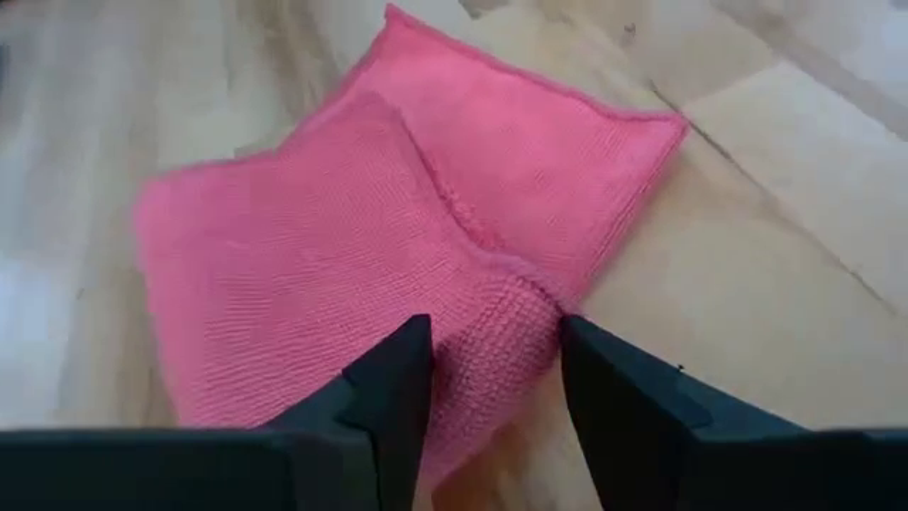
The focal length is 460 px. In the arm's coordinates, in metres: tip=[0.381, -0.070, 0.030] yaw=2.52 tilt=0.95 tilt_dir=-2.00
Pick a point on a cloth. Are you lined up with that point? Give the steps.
Cloth: pixel (355, 213)
Going straight down, the gripper lands at: (499, 340)
Error right in the image ~ -0.053 m
Error up in the image ~ 0.063 m
Image right, in the arm's axes = (cos(yaw), sin(yaw)) = (cos(2.52), sin(2.52)) = (-0.813, 0.582)
Image up, in the arm's axes = (-sin(yaw), cos(yaw)) = (-0.582, -0.813)
Move = error right * image right + error up * image up = -0.053 * (-0.813, 0.582) + 0.063 * (-0.582, -0.813) = (0.006, -0.082) m
Target = tip + move = (0.381, -0.070) + (0.006, -0.082) = (0.387, -0.152) m
Distance to move = sqrt(0.006**2 + (-0.082)**2) = 0.082 m
Lined up (within 0.02 m)? 0.082 >= 0.02, so no
